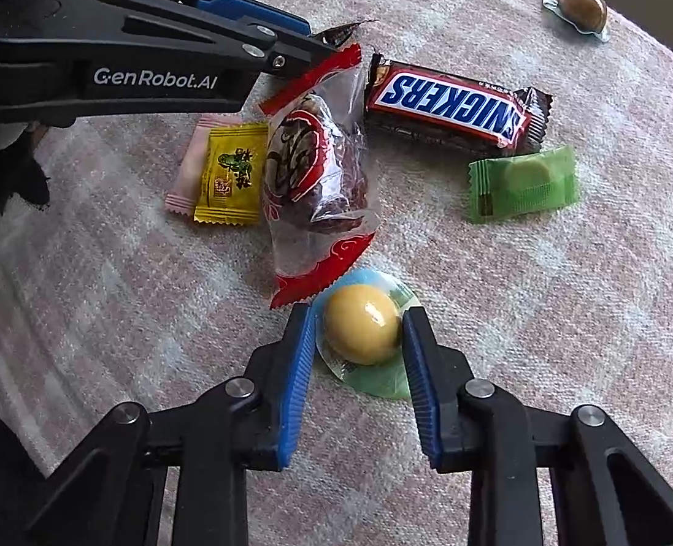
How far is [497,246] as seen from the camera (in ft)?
0.431

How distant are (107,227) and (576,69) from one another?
0.786ft

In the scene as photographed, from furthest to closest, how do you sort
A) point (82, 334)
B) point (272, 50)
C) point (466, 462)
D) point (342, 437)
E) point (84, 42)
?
point (82, 334)
point (342, 437)
point (272, 50)
point (466, 462)
point (84, 42)

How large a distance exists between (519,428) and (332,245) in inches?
3.05

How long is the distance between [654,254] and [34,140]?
352 mm

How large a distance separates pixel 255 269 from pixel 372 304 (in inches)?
2.01

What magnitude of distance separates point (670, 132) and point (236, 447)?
8.33 inches

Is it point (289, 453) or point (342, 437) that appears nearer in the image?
point (289, 453)

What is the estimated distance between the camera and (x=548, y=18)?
0.137 meters

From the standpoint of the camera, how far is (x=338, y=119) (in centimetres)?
11.6

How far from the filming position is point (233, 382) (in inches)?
3.31

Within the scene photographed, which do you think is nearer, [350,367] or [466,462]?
[466,462]

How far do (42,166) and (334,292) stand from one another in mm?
206

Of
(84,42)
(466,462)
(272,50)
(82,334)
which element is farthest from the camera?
(82,334)

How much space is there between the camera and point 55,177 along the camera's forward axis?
0.575ft

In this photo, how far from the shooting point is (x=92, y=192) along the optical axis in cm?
16.7

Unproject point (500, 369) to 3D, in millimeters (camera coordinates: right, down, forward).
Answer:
(58, 37, 125)

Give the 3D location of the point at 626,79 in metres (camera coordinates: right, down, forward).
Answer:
(0.142, -0.089, 0.126)

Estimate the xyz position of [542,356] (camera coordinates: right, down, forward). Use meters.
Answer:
(0.075, 0.033, 0.123)

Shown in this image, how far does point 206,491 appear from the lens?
0.180ft

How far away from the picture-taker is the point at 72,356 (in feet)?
0.508

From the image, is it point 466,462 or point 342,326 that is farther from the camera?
point 342,326

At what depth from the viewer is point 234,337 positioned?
0.468ft
